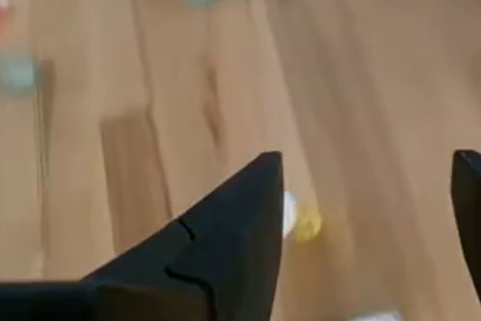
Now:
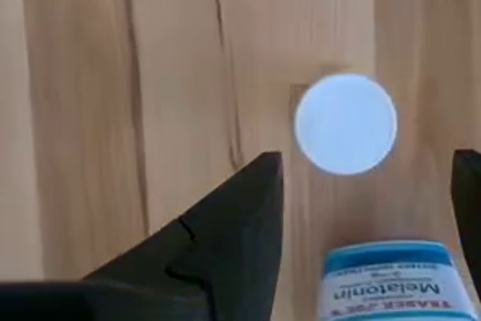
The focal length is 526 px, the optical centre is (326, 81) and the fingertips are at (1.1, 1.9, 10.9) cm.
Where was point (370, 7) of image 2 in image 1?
[305, 168]
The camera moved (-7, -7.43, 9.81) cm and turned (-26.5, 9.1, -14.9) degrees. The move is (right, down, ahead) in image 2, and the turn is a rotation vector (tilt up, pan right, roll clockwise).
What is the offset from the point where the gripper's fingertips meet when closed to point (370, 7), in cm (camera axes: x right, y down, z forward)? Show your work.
Match in image 1: (305, 168)
Lens distortion: small
Corrected for the turn = (305, 168) rotated by (26.5, -9.1, 14.9) degrees = (227, -100)
Shift in x = 227 - 370 = -143 px
Pixels from centre = 227 - 326 = -99 px
Depth = (focal length * move right - pixels from centre * move ahead) / shift = (526 * (-7) - (-99) * 9.81) / (-143) = (-3682 - (-971.19)) / (-143) = -2710.81 / (-143) = 19.0 cm
Right of the camera = (x - centre x) * depth / focal length = (370 - 326) * 19.0 / 526 = 1.6 cm
Down from the camera = (y - centre y) * depth / focal length = (7 - 81) * 19.0 / 526 = -2.7 cm
From the fingertips = (right, down, depth) - fingertips = (1.6, -2.7, 19.0) - (1.1, 1.9, 10.9) = (0.5, -4.6, 8.1) cm
Would the fingertips close on that exact spot? no
